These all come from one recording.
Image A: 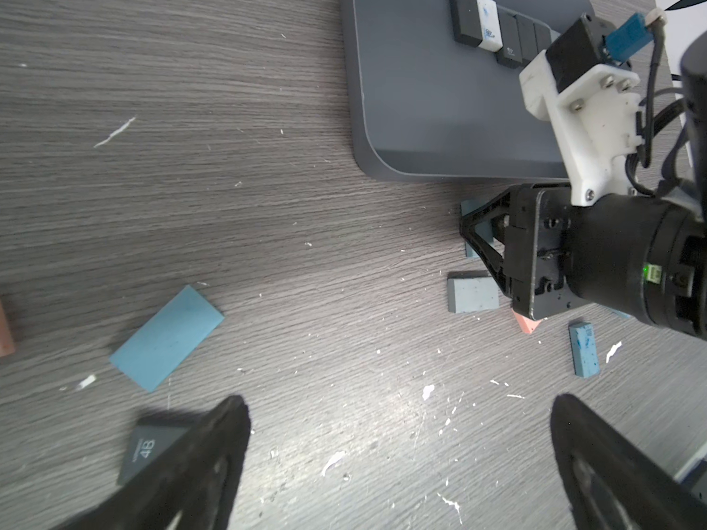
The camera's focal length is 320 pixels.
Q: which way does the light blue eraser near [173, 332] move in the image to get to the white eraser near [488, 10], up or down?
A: up
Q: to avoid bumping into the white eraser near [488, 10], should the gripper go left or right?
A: left
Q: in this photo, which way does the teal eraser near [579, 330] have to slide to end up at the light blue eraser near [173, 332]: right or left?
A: left
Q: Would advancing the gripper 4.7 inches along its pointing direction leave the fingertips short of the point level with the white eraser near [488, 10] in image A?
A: Yep
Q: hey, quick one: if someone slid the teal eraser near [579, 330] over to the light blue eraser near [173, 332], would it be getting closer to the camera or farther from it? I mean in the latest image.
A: closer
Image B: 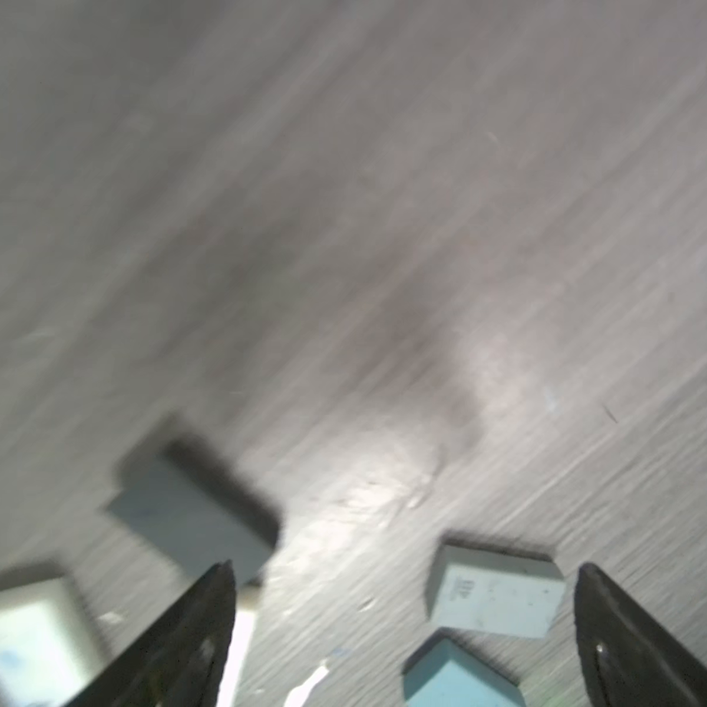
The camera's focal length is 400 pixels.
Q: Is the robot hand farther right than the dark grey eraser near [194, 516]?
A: Yep
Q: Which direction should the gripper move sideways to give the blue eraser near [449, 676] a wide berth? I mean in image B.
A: left
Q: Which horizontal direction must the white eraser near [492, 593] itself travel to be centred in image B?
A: left
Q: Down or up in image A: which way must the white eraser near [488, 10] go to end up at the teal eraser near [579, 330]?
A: down
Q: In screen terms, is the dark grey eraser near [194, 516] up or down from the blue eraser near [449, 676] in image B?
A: up
